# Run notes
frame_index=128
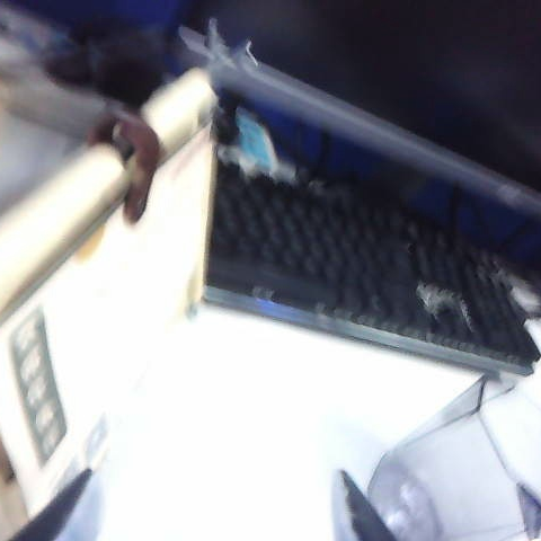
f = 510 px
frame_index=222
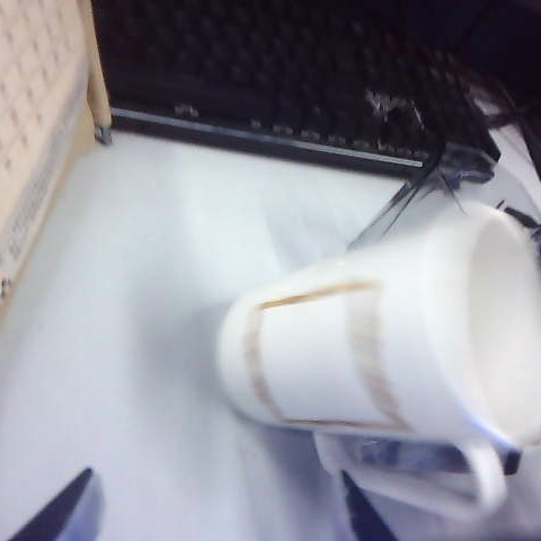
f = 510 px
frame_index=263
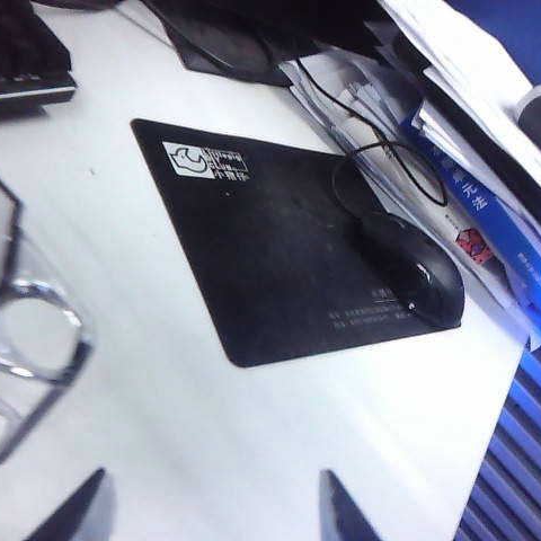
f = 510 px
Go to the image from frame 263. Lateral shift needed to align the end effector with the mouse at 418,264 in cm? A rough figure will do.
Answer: right by 13 cm
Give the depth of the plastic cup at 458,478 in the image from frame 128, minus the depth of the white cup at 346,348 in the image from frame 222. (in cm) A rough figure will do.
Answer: 12 cm
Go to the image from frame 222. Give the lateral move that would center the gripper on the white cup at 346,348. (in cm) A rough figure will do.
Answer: right by 3 cm
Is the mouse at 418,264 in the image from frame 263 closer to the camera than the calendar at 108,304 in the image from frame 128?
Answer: no
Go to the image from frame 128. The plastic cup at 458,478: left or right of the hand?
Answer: right
